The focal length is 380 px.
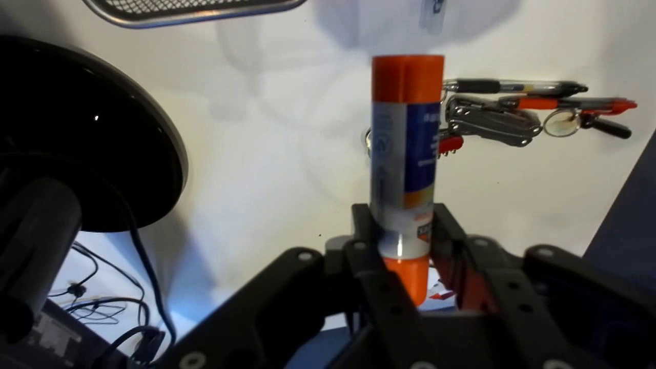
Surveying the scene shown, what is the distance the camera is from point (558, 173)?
1.387ft

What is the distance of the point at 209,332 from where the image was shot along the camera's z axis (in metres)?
0.088

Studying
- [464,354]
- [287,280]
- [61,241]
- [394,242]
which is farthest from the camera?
[61,241]

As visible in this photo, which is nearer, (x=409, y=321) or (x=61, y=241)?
(x=409, y=321)

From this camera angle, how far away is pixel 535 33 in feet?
0.986

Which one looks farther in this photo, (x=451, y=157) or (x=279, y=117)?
(x=451, y=157)

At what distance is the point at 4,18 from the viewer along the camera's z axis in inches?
9.93

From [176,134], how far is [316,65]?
0.447 feet

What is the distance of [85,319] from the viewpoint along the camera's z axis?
518 mm

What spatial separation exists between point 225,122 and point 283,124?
0.166 feet

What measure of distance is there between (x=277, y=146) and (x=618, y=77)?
1.037ft

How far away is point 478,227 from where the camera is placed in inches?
18.88

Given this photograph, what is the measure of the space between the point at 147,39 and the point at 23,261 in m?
0.169

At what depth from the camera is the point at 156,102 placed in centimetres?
30.6

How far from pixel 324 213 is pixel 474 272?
12.59 inches

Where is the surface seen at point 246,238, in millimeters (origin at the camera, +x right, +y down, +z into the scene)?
(-99, 60, 443)

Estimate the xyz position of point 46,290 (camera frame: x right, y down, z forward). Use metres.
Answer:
(-0.189, 0.069, 0.251)

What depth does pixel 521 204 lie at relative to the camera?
1.493 feet

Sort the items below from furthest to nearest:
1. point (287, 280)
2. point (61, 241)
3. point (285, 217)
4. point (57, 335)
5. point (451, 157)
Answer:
1. point (285, 217)
2. point (451, 157)
3. point (57, 335)
4. point (61, 241)
5. point (287, 280)

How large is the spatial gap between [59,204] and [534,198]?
1.561ft

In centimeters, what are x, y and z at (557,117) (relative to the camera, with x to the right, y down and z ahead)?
(21.7, -6.6, 36.1)

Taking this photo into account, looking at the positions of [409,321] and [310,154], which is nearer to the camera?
[409,321]

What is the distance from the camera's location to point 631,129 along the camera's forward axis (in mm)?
387
